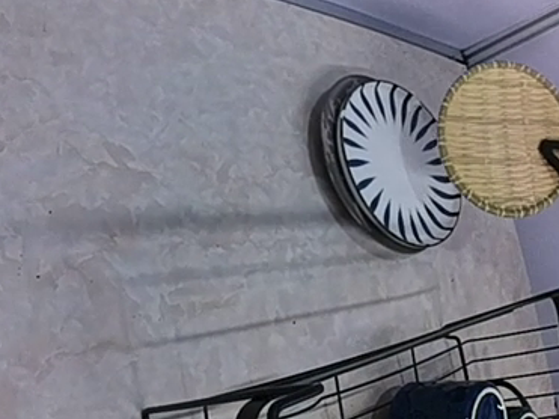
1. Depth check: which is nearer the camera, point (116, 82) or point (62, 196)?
Point (62, 196).
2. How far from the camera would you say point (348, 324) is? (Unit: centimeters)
50.3 cm.
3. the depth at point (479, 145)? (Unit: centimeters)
55.5 cm.
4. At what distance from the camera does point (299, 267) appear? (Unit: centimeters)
48.4 cm.
